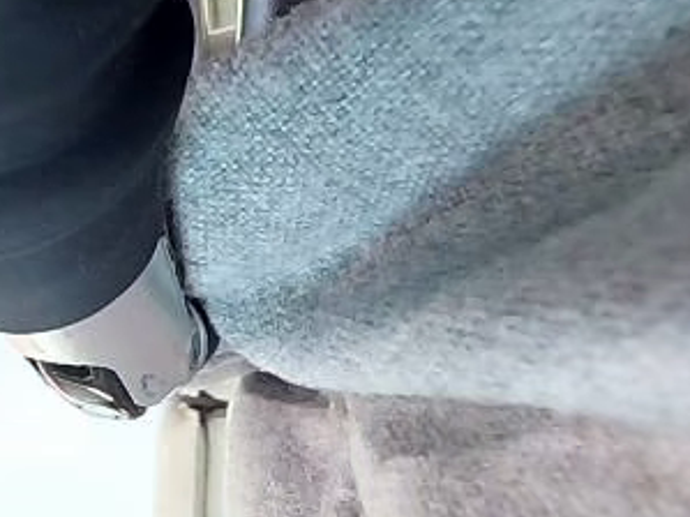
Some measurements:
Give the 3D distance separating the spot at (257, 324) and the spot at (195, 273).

0.4 in

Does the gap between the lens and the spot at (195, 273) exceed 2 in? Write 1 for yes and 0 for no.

1

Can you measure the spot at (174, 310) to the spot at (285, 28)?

1.4 in

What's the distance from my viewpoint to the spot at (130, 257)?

2.8 in

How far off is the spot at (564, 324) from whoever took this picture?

2.9 in

